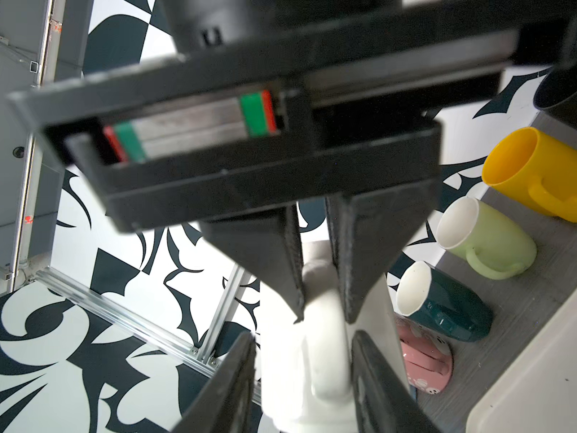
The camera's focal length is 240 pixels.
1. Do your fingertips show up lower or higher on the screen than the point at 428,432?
higher
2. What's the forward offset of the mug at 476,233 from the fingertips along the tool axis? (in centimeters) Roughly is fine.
about 21 cm
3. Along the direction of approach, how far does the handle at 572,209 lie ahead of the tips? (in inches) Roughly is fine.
about 7 in
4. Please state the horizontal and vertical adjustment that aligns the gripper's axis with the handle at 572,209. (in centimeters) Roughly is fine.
31 cm to the right, then 4 cm down
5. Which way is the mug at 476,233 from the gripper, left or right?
right
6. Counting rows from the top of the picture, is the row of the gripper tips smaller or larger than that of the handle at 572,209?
larger
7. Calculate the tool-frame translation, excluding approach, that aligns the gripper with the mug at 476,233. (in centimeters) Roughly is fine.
23 cm to the right, then 9 cm down
